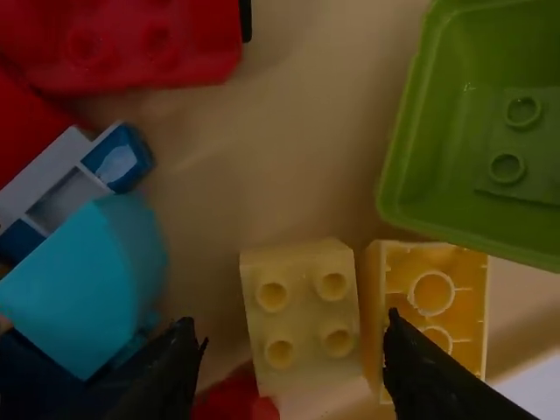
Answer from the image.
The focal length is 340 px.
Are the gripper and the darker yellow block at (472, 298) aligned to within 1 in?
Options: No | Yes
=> No
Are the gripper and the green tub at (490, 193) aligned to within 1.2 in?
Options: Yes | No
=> No
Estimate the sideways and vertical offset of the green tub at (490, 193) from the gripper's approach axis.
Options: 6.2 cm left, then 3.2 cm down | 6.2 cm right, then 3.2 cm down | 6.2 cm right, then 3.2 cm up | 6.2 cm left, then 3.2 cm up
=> 6.2 cm right, then 3.2 cm up
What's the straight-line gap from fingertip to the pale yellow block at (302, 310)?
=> 0.8 cm
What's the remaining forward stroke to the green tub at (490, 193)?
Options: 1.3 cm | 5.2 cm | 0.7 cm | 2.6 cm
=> 2.6 cm
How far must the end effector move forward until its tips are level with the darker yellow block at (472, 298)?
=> 1.1 cm
